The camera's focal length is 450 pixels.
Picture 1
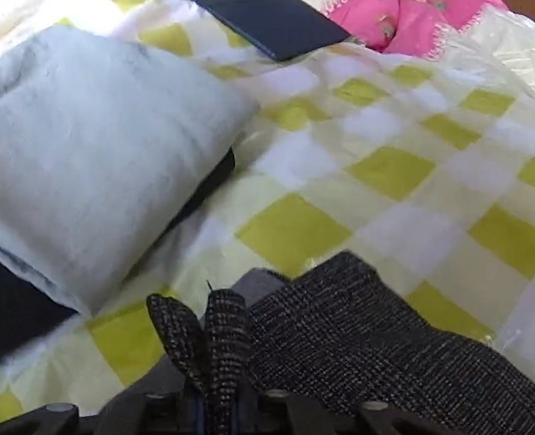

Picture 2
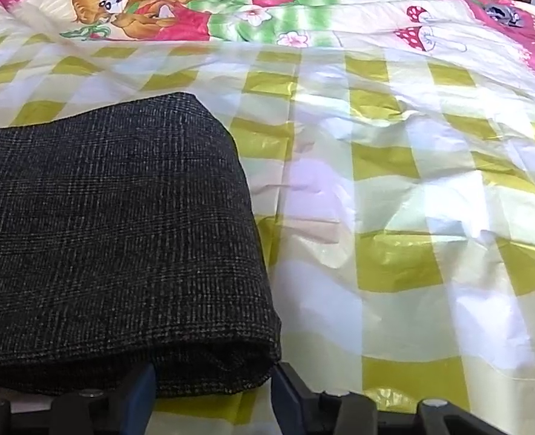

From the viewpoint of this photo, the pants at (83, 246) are 0.220 m away.
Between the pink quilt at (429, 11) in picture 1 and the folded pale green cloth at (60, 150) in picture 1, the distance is 0.684 m.
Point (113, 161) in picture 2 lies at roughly 0.268 m from the camera.
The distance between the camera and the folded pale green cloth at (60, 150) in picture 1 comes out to 0.265 m.
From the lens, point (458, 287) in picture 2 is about 0.260 m away.
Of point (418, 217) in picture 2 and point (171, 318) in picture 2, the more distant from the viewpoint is point (418, 217) in picture 2.
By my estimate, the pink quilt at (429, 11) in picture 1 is 0.698 m from the camera.
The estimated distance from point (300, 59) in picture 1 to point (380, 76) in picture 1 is 0.101 m.
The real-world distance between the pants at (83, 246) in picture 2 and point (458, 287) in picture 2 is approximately 0.220 m.
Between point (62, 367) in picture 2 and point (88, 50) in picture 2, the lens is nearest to point (62, 367) in picture 2.
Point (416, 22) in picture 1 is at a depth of 0.672 m.
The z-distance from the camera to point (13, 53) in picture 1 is 0.301 m.
